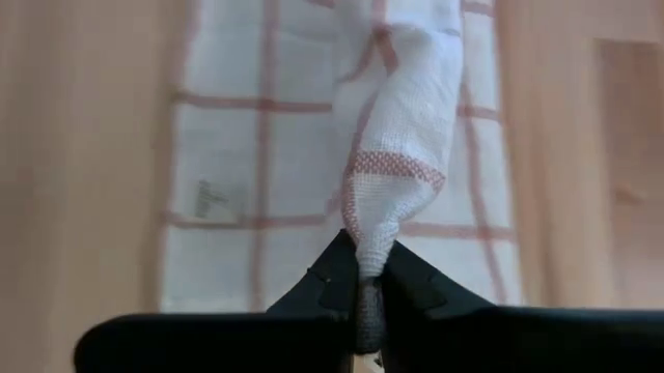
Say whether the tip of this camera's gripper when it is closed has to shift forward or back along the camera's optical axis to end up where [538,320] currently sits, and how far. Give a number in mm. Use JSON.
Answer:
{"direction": "back", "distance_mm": 75}

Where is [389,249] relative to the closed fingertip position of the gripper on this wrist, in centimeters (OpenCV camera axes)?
(0.5, -0.3, -2.3)

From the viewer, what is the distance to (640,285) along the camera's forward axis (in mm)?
195

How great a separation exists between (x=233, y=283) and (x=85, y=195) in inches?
3.67

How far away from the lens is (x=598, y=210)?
19.8cm

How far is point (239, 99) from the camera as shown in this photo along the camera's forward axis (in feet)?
0.622

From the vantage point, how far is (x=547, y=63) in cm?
20.5

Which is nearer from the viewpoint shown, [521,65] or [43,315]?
[43,315]

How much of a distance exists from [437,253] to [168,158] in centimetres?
15.8

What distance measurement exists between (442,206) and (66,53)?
22.8 centimetres

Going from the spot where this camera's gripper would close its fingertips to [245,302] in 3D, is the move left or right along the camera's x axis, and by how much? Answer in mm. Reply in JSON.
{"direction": "left", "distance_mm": 56}

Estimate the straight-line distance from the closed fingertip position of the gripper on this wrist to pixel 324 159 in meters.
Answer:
0.087

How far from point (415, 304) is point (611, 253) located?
20.3 cm

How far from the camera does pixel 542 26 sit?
0.207 metres

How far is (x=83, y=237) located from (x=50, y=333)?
50 millimetres

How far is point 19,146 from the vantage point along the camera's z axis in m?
0.179

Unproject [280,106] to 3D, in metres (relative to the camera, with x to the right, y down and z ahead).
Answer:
(-0.028, -0.047, 0.191)

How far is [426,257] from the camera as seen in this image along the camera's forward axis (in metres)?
0.186

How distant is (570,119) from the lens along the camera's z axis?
202 millimetres

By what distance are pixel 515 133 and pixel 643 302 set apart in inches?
4.84

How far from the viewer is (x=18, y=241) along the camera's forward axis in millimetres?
175

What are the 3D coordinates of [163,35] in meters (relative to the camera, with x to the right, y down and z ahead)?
(-0.096, -0.087, 0.191)

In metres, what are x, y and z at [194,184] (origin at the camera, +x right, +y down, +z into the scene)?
(-0.074, -0.002, 0.183)
